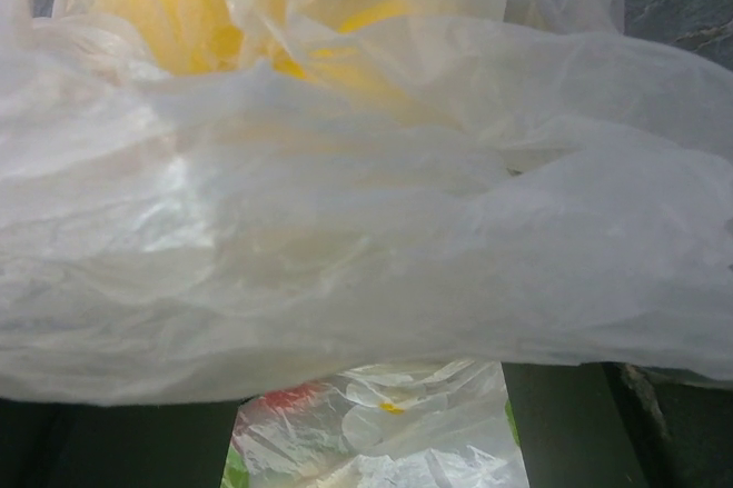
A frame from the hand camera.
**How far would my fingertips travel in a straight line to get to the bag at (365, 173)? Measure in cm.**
About 6.9 centimeters from the bag at (365, 173).

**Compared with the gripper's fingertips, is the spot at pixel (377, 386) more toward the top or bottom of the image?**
The spot at pixel (377, 386) is nearer the bottom of the image than the gripper's fingertips.

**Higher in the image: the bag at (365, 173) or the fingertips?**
The bag at (365, 173) is higher in the image.

